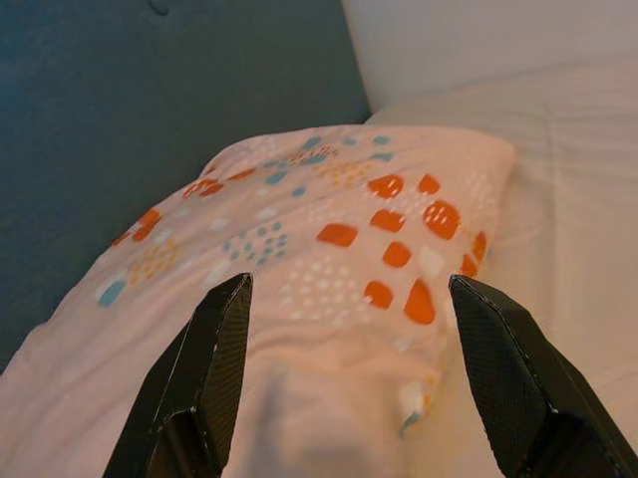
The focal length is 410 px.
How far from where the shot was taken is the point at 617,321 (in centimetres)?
30.5

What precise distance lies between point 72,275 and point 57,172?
9.6 cm

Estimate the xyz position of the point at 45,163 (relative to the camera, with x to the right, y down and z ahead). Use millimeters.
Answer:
(-243, -64, 362)

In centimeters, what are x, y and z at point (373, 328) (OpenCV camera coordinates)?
(3.3, 5.6, 24.9)

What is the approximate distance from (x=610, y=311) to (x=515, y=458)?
0.301 metres

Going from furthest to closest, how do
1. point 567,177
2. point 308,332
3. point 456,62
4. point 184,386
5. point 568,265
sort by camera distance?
point 456,62
point 567,177
point 568,265
point 308,332
point 184,386

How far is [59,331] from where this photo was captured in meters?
0.324

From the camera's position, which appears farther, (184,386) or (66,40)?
(66,40)

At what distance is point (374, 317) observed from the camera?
254mm

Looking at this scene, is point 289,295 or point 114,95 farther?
point 114,95

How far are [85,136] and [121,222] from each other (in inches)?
3.50

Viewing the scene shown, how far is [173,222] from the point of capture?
38.1 cm

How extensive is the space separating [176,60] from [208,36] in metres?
0.062

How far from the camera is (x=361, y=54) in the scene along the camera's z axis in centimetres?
84.4

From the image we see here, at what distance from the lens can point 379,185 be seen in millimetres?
346

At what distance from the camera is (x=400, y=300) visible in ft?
0.880

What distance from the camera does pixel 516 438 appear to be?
0.253 ft
